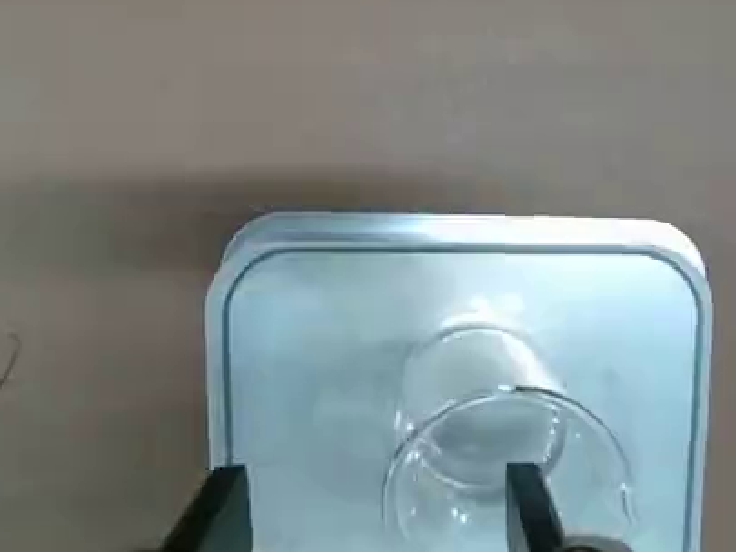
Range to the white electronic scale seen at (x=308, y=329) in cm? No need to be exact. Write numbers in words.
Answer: Twenty centimetres
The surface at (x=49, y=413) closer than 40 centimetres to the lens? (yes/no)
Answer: Yes
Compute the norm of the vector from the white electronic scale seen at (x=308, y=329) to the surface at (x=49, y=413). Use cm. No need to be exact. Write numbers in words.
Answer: Ten centimetres
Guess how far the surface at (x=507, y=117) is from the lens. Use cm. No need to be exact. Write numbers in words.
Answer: Twenty-two centimetres
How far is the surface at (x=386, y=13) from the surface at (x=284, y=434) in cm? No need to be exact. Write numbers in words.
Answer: Thirteen centimetres
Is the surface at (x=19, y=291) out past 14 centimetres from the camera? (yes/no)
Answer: Yes
